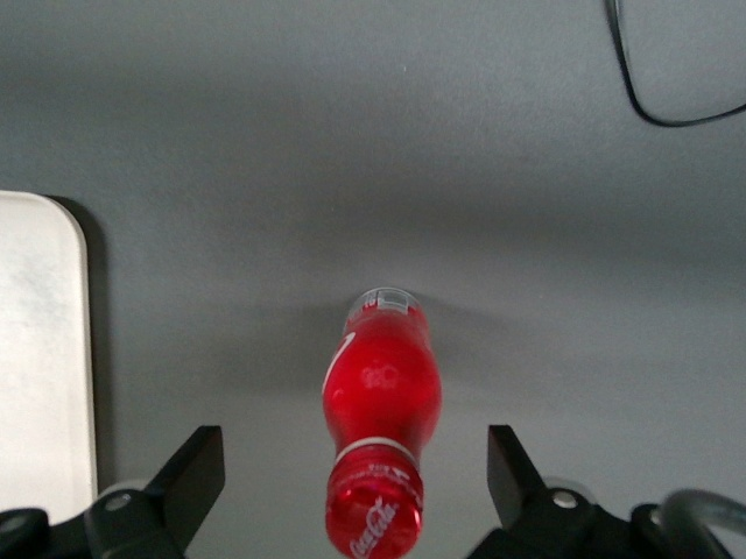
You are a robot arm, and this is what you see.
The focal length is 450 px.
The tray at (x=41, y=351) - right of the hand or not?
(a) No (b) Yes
a
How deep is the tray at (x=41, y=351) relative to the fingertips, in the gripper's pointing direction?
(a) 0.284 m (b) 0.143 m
b
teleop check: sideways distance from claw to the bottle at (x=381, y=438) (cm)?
right 1.1 cm
